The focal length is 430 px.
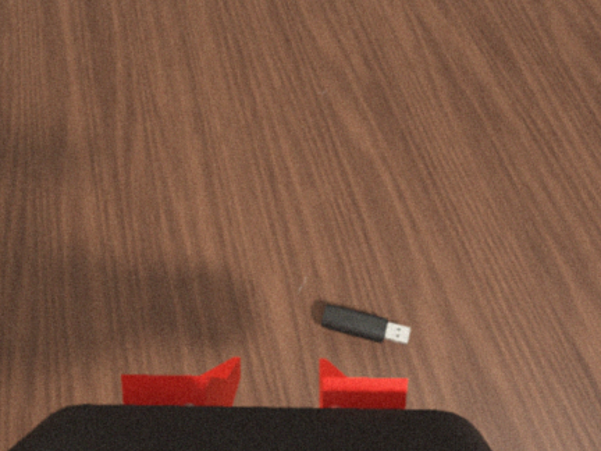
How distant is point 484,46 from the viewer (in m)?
0.32

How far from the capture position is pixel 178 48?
1.082ft

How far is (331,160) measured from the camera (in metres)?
0.28

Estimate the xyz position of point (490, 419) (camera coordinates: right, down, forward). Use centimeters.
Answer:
(9.4, 9.6, 20.3)

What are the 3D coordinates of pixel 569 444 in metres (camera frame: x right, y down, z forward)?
(0.130, 0.106, 0.195)

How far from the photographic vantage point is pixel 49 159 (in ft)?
0.95

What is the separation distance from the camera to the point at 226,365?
0.14 meters

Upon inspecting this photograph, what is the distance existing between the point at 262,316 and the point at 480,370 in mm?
118

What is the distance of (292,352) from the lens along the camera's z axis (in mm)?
223

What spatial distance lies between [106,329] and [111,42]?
8.54 inches

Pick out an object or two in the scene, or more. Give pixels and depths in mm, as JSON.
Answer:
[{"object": "plug", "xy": [363, 325], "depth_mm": 217}]

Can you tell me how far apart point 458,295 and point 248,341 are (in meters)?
0.12

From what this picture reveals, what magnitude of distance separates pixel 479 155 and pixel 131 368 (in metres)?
0.24

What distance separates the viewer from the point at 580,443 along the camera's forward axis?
7.70 inches

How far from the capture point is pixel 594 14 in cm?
32.8
